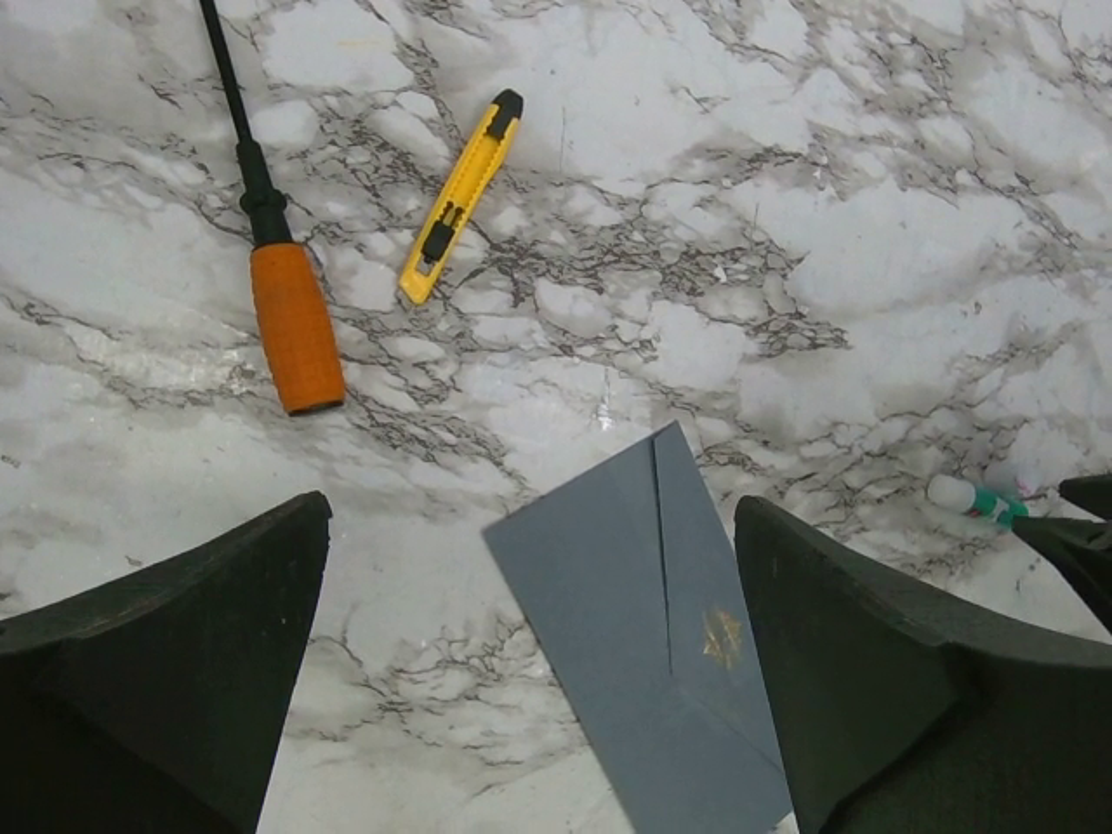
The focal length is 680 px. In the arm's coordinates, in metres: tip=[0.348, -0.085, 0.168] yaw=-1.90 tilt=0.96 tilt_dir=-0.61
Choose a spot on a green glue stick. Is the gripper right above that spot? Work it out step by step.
Green glue stick: pixel (951, 494)
Going straight down, the gripper lands at: (412, 481)
Error right in the picture ≈ 0.319 m
Error up in the picture ≈ -0.012 m
Picture right, in the arm's axes = (cos(yaw), sin(yaw)) = (cos(-1.90), sin(-1.90)) = (-0.323, -0.946)
Picture up, in the arm's axes = (-sin(yaw), cos(yaw)) = (0.946, -0.323)
Move = error right × picture right + error up × picture up = 0.319 × (-0.323, -0.946) + (-0.012) × (0.946, -0.323) = (-0.114, -0.298) m
Target = tip + move = (0.348, -0.085) + (-0.114, -0.298) = (0.234, -0.383) m
Distance to move = √((-0.114)² + (-0.298)²) = 0.319 m
Lined up (within 0.02 m)? 0.319 ≥ 0.02, so no
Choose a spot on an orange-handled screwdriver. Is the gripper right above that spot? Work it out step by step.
Orange-handled screwdriver: pixel (296, 325)
Going straight down, the gripper lands at: (412, 481)
Error right in the picture ≈ -0.048 m
Error up in the picture ≈ 0.059 m
Picture right, in the arm's axes = (cos(yaw), sin(yaw)) = (cos(-1.90), sin(-1.90)) = (-0.323, -0.946)
Picture up, in the arm's axes = (-sin(yaw), cos(yaw)) = (0.946, -0.323)
Move = error right × picture right + error up × picture up = -0.048 × (-0.323, -0.946) + 0.059 × (0.946, -0.323) = (0.071, 0.026) m
Target = tip + move = (0.348, -0.085) + (0.071, 0.026) = (0.419, -0.059) m
Distance to move = √(0.071² + 0.026²) = 0.076 m
Lined up (within 0.02 m)? 0.076 ≥ 0.02, so no
